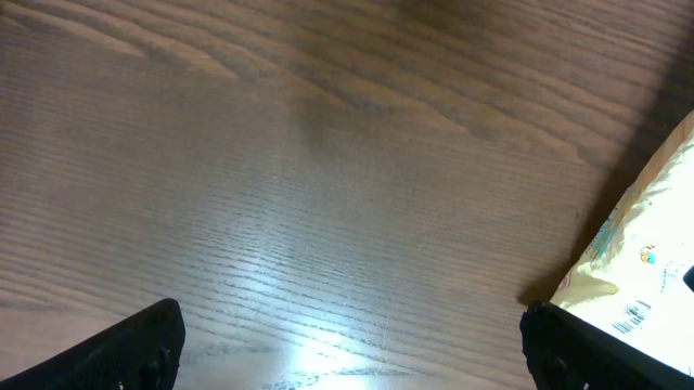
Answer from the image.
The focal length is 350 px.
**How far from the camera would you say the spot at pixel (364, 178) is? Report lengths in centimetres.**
roughly 24.4 cm

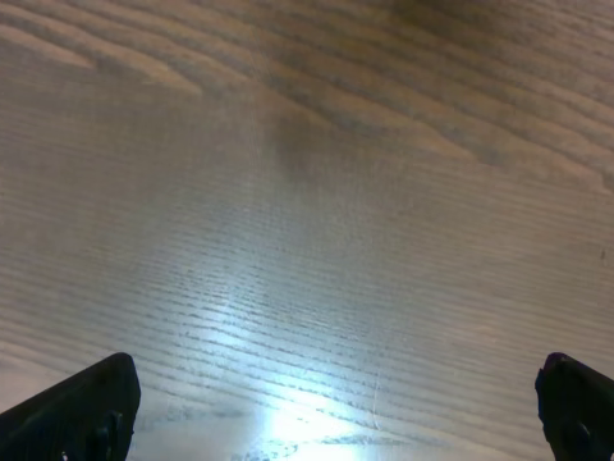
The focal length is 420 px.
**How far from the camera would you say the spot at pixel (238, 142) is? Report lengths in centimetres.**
roughly 24.0 cm

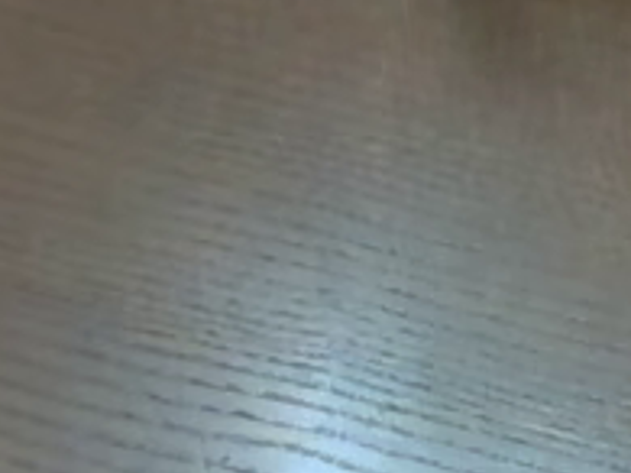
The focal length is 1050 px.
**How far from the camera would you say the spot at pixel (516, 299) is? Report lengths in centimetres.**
roughly 24.5 cm

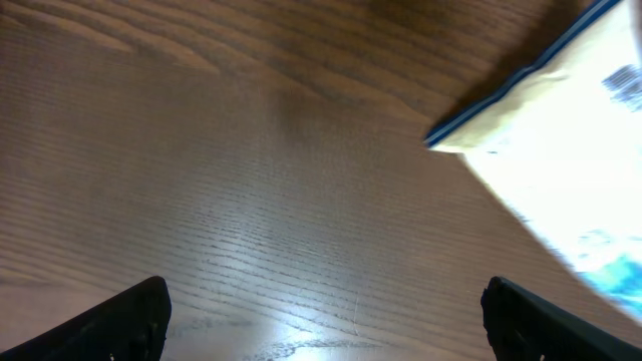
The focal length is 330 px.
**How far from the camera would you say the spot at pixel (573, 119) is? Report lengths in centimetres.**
roughly 24.6 cm

